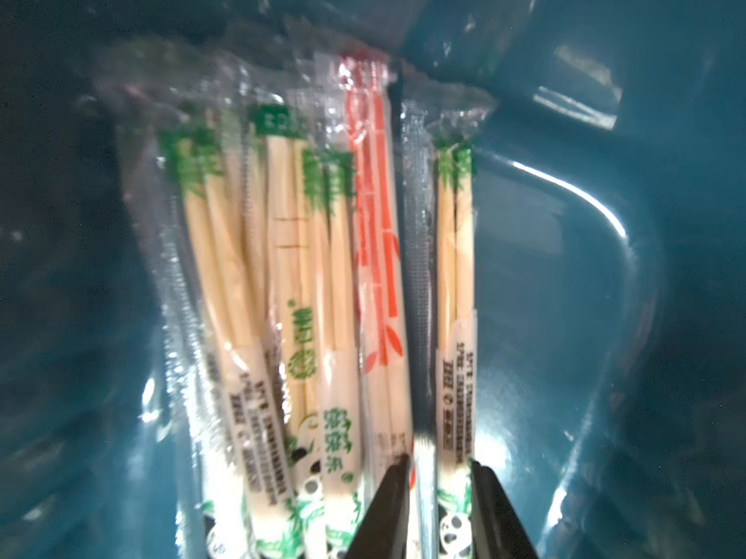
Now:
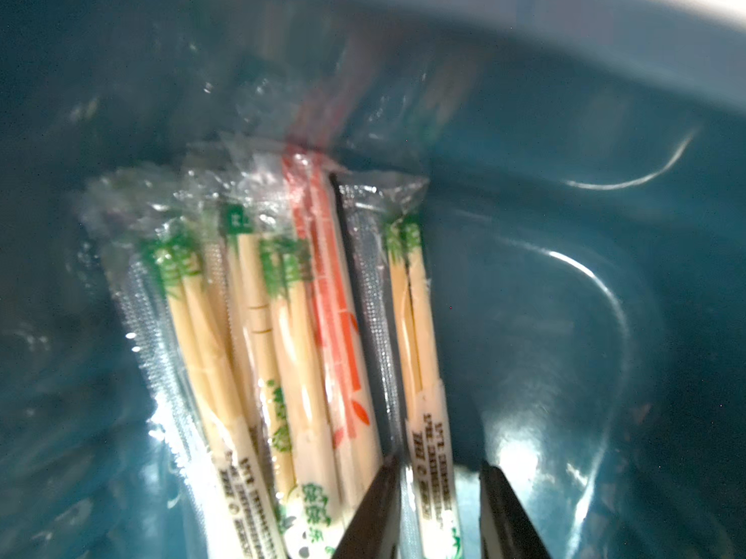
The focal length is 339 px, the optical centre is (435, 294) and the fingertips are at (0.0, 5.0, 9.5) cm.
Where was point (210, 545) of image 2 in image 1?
[206, 479]
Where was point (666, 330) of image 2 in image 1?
[667, 267]
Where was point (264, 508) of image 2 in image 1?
[276, 436]
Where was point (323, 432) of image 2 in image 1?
[351, 356]
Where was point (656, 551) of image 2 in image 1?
[631, 518]
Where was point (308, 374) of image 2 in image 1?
[341, 295]
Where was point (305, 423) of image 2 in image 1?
[333, 345]
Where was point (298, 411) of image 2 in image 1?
[325, 333]
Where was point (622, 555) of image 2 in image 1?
[598, 523]
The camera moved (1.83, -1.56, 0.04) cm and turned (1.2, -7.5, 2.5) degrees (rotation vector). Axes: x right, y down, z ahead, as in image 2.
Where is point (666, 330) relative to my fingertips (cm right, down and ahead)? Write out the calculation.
Same point in image 1: (667, 267)
Lens distortion: small
With the camera's turn undone = (667, 267) rotated by (-1.2, 7.5, -2.5) degrees = (737, 259)
Shift in x = 737 - 666 = 71 px
Pixels from centre = 737 - 435 = 302 px
Depth = (focal length * move right - pixels from centre * move ahead) / shift = (339 * 1.83 - 302 * 0.04) / 71 = (620.37 - 12.08) / 71 = 608.29 / 71 = 8.6 cm
Right of the camera = (x - centre x) * depth / focal length = (666 - 435) * 8.6 / 339 = 5.9 cm
Down from the camera = (y - centre y) * depth / focal length = (330 - 294) * 8.6 / 339 = 0.9 cm
From the fingertips = (right, down, depth) - fingertips = (5.9, 0.9, 8.6) - (0.0, 5.0, 9.5) = (5.9, -4.1, -0.9) cm
Between the fingers? no
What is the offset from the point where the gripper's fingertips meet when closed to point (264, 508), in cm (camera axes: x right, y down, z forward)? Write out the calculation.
Same point in image 1: (276, 436)
Lens distortion: small
With the camera's turn undone = (276, 436) rotated by (-1.2, 7.5, -2.5) degrees = (332, 443)
Shift in x = 332 - 264 = 68 px
Pixels from centre = 332 - 435 = -103 px
Depth = (focal length * move right - pixels from centre * move ahead) / shift = (339 * 1.83 - (-103) * 0.04) / 68 = (620.37 - (-4.12)) / 68 = 624.49 / 68 = 9.2 cm
Right of the camera ≈ -4.7 cm
Down from the camera ≈ 5.4 cm
From the fingertips = (right, down, depth) - fingertips = (-4.7, 5.4, 9.2) - (0.0, 5.0, 9.5) = (-4.7, 0.4, -0.3) cm
Between the fingers? maybe
